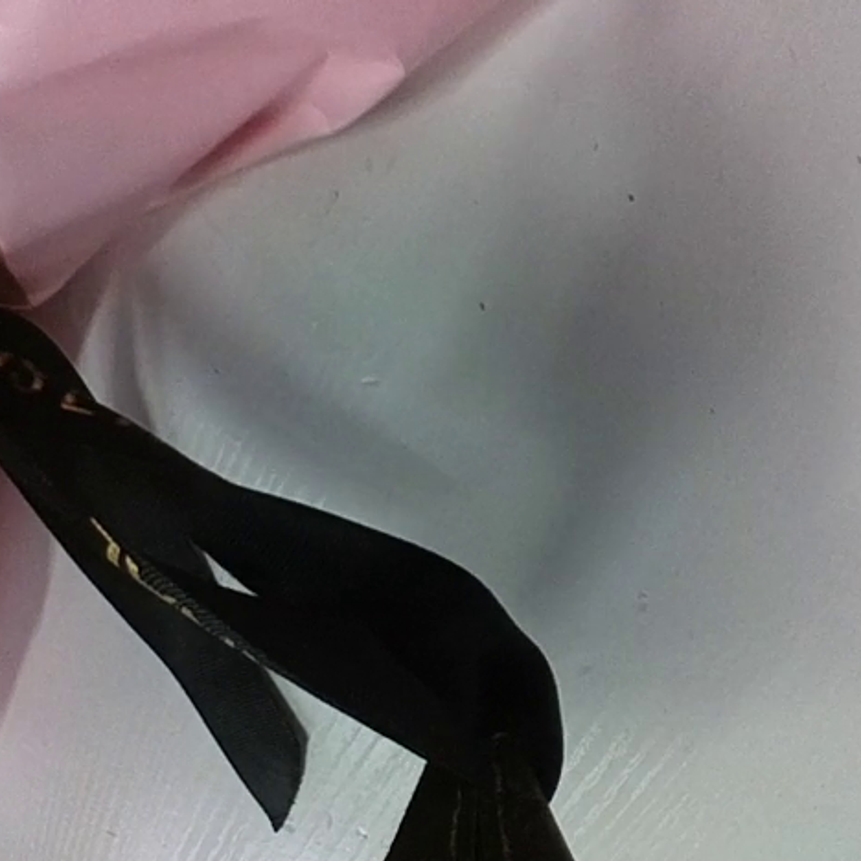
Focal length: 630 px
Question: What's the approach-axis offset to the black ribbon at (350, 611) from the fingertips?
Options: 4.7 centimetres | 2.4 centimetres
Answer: 2.4 centimetres

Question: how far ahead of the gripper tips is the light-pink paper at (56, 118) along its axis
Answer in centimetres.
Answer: 1.3 centimetres

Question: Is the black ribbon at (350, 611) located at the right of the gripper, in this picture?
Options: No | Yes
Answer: No

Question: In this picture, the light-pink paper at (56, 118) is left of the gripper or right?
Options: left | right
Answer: left

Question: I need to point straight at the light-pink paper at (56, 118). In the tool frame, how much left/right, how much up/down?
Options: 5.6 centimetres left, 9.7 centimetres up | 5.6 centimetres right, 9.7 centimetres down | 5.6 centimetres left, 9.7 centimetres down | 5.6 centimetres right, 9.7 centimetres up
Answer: 5.6 centimetres left, 9.7 centimetres up

